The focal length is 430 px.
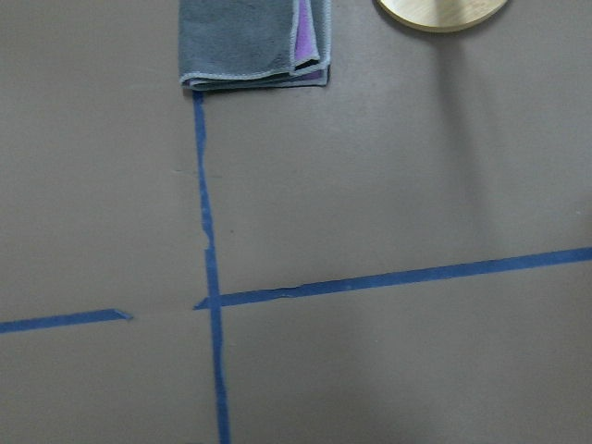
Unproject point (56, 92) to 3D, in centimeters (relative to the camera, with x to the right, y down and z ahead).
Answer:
(-22.8, -12.2, 40.5)

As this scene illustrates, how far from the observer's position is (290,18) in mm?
363

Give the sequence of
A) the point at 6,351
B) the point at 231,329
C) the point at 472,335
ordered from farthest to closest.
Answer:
the point at 6,351 > the point at 231,329 > the point at 472,335

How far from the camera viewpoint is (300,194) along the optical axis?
0.363 meters

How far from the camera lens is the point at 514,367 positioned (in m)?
0.324

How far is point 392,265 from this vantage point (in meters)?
0.346

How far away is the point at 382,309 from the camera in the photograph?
1.123 ft

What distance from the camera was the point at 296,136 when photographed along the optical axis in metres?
0.369

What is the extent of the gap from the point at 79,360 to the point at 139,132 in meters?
0.207

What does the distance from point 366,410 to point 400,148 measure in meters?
0.212

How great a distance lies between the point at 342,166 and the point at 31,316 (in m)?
0.306

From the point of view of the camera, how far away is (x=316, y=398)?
34.1 cm

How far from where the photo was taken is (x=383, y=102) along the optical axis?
0.363 m

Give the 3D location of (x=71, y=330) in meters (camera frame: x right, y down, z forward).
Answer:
(-0.198, 0.097, 0.375)

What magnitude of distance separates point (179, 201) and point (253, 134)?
8.7 cm

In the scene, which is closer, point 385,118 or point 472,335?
point 472,335

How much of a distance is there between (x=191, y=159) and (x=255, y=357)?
17.9 centimetres

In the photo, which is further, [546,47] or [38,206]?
[38,206]

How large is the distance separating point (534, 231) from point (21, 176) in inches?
17.75

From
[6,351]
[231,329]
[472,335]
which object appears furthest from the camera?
[6,351]

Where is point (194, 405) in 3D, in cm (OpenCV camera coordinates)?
(-8.5, 15.3, 35.3)

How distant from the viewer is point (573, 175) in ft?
1.101

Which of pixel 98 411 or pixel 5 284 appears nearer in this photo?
pixel 98 411
